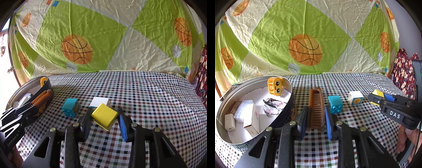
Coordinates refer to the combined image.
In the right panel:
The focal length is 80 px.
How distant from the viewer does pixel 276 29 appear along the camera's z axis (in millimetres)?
242

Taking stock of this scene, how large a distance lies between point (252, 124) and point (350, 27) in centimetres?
51.0

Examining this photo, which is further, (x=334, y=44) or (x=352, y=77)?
(x=352, y=77)

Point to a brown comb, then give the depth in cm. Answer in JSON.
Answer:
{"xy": [316, 107], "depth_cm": 12.2}

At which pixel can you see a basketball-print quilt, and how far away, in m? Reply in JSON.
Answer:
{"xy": [305, 38], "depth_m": 0.295}

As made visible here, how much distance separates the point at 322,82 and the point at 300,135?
29.2 cm

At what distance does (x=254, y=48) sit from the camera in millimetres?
264

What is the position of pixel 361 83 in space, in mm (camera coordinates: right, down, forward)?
(222, -26, 345)

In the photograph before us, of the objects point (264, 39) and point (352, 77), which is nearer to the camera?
point (264, 39)

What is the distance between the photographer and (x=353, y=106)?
218mm

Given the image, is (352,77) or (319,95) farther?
(352,77)

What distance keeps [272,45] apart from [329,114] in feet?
1.192

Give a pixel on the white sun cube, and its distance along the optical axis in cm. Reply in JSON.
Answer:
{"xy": [355, 97], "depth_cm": 20.9}

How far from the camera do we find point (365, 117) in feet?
0.582

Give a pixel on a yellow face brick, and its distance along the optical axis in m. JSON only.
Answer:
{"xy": [274, 86], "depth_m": 0.224}

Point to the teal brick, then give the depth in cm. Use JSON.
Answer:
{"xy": [335, 104], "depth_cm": 18.7}

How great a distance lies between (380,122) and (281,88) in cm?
33.2

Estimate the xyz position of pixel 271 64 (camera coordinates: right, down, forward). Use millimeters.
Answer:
(-227, -121, 349)

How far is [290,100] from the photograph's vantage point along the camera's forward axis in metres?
0.149

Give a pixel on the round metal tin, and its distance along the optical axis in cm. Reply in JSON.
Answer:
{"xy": [287, 107], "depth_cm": 13.3}

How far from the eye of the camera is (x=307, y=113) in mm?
109

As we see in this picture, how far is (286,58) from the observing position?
34.0cm

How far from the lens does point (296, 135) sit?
6.6 centimetres
